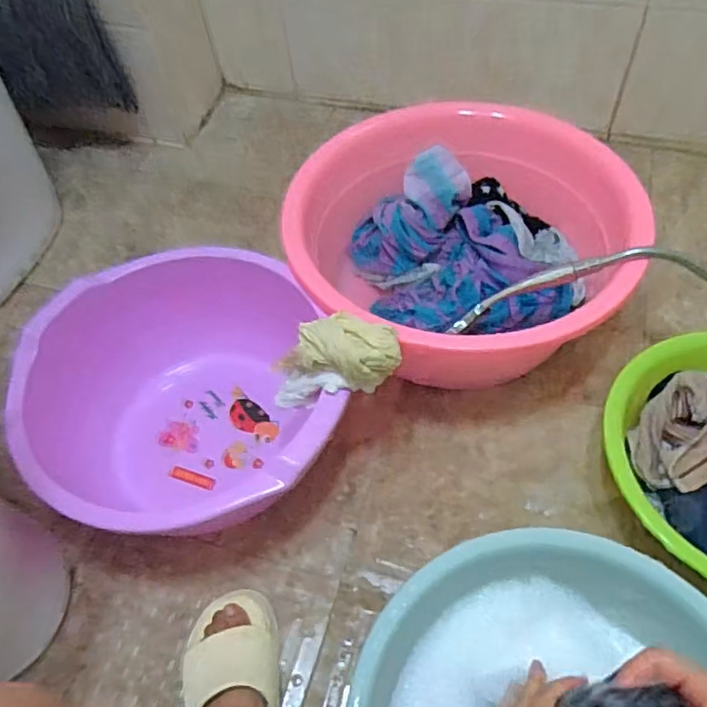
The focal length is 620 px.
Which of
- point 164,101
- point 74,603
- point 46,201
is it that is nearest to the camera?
point 74,603

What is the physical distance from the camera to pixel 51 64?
1.02m

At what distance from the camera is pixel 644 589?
599 millimetres

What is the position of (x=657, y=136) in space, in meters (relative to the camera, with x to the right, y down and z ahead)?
(0.541, -0.386, 1.095)

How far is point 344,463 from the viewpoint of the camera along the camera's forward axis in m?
0.81

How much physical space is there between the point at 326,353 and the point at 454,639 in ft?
1.06

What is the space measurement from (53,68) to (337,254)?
58.9 cm

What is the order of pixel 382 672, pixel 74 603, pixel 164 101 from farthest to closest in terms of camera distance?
pixel 164 101 → pixel 74 603 → pixel 382 672

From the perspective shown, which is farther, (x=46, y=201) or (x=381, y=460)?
(x=46, y=201)

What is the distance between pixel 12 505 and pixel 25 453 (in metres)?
0.11

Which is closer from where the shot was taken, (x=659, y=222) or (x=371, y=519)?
(x=371, y=519)

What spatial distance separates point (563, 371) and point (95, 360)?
63.4cm

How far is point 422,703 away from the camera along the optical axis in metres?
0.59

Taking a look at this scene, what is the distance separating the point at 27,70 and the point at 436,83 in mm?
707

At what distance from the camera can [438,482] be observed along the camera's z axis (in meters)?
0.80

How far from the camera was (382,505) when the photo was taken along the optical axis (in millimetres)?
781

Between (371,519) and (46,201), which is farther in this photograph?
(46,201)

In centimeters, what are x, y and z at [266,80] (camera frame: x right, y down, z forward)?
(-17.2, -54.0, 121.8)

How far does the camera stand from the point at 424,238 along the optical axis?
36.26 inches

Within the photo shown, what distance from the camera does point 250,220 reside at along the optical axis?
1.06 meters

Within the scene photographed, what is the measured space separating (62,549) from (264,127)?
80.6cm

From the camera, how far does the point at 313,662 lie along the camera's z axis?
2.276 ft

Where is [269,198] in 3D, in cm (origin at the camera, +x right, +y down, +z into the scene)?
(-14.8, -27.3, 108.2)
